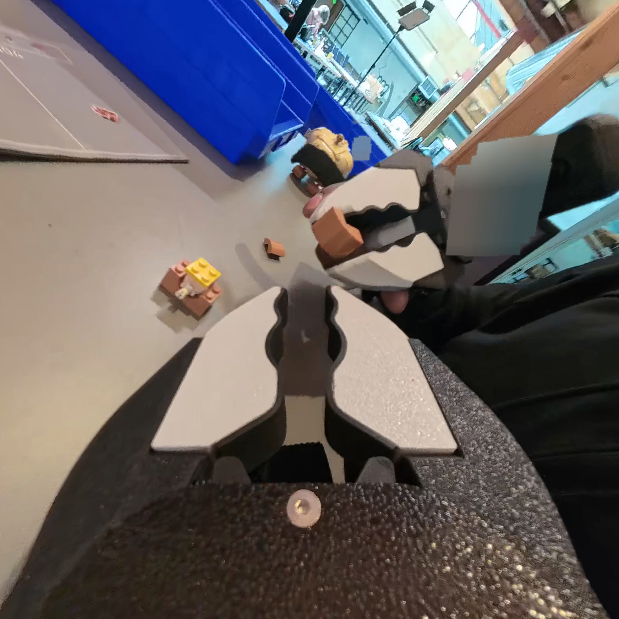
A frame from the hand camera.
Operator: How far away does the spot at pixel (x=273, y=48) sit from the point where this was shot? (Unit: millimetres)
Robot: 417 millimetres.
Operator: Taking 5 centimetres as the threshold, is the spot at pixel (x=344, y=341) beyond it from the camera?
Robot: Yes.
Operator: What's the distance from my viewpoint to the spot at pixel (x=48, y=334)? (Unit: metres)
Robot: 0.125 metres.
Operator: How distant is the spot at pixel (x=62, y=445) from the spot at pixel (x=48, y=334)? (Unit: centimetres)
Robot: 4.9 centimetres.
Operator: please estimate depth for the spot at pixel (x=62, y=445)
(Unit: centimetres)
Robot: 10.9 centimetres.
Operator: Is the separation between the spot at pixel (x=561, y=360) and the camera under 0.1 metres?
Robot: No.
